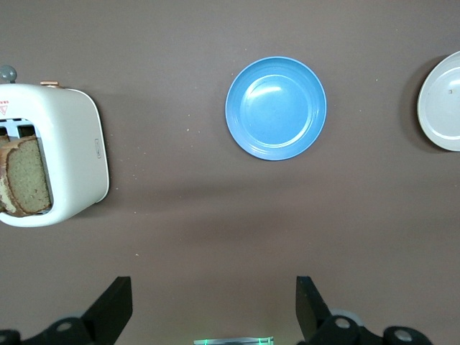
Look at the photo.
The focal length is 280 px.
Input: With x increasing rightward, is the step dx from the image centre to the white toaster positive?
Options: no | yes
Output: no
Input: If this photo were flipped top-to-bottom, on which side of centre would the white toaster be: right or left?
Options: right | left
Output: left
